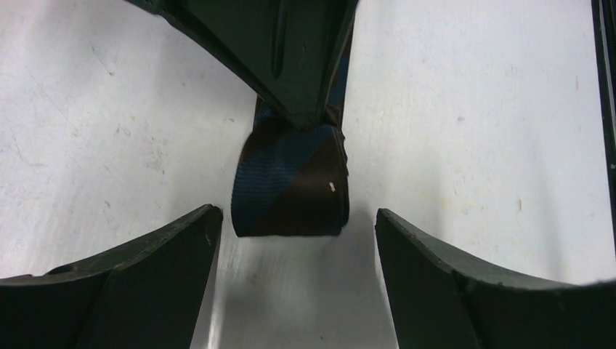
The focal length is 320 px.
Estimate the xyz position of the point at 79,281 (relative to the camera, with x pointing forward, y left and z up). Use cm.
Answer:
(6.1, 4.4, -2.0)

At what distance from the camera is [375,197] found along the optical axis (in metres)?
0.17

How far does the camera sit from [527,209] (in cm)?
17.3

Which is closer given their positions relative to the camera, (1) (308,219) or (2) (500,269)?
(2) (500,269)

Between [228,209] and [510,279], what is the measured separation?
4.75 inches

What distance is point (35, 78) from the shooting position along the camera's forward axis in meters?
0.16

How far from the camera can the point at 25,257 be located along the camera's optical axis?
0.14 meters

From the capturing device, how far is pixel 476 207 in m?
0.17

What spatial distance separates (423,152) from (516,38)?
0.11m

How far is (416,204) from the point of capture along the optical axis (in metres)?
0.17

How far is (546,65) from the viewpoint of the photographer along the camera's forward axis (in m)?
0.20

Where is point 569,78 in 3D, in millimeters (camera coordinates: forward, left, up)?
(200, -170, 64)

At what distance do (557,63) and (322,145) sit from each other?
179mm

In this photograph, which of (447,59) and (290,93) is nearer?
(290,93)

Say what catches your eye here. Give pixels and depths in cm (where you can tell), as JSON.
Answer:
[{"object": "counter", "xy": [473, 109], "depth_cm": 18.6}, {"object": "tie", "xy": [290, 182]}]

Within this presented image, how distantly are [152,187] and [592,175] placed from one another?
0.808 feet

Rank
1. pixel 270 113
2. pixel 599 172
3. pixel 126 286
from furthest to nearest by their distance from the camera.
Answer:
pixel 599 172 → pixel 270 113 → pixel 126 286

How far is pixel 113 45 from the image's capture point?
0.17 meters
